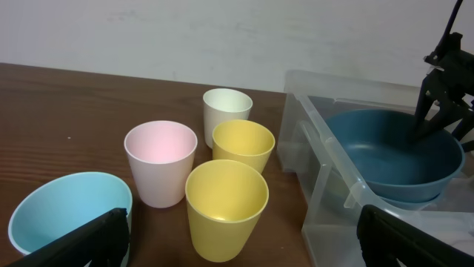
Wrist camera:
### I'd like to know the width of the pink cup at (160, 143). I need it in mm. Just the number.
62

### Looking at this picture, how long is the pink cup at (160, 143)? I need it in mm. Just the number.
100

### Which has more distance from the camera: the white cup at (227, 103) or the pink cup at (160, 143)?
white cup

### Work out how far the container at (323, 96) is from the camera's viewpoint. I need it in mm. Just the number.
387

### How far does the container at (323, 96) sit from the blue cup at (79, 196)? I need it in mm. Just the number.
348

